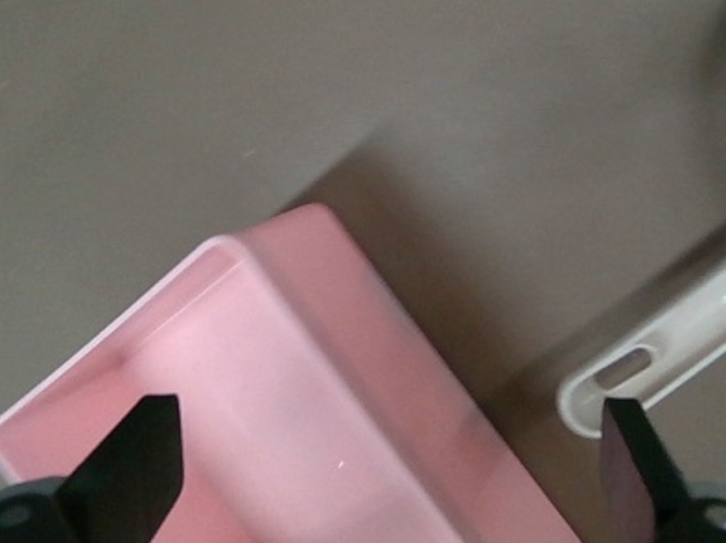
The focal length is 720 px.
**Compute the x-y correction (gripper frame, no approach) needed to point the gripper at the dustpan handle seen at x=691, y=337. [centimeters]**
14.5 centimeters to the right, 4.5 centimeters down.

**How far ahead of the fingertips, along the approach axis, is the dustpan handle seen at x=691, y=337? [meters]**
About 0.209 meters.

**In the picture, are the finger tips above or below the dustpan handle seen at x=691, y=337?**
Below.

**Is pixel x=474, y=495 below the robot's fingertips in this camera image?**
Yes.

